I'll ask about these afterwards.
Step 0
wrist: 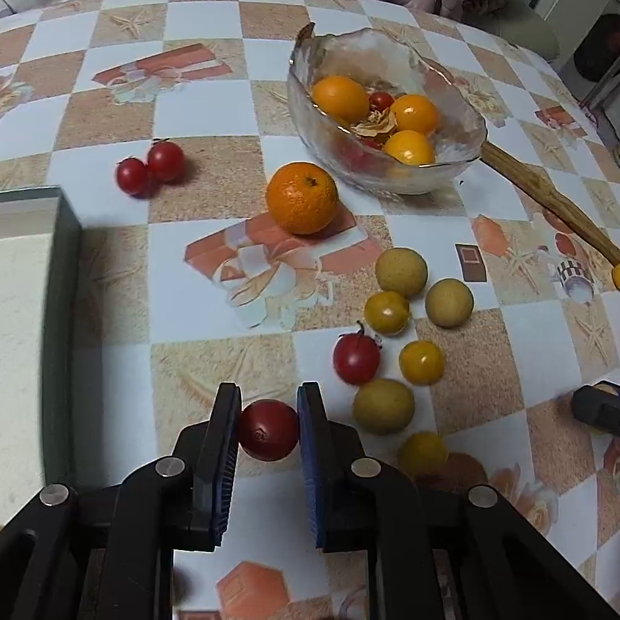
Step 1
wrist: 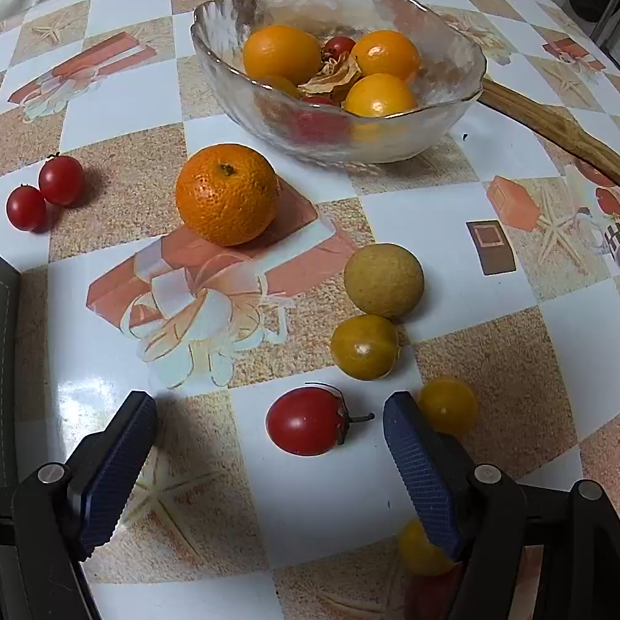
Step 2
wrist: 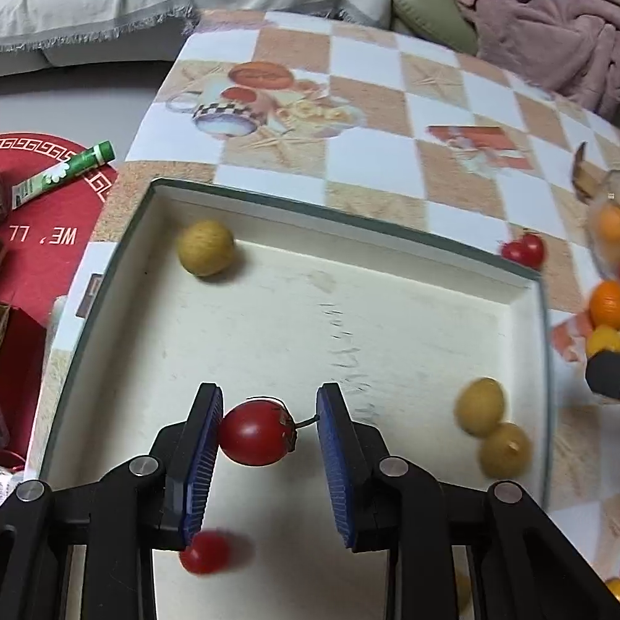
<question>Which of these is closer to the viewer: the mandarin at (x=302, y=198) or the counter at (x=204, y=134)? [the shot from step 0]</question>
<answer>The mandarin.</answer>
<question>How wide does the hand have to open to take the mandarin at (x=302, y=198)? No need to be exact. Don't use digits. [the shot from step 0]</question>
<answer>Four centimetres.</answer>
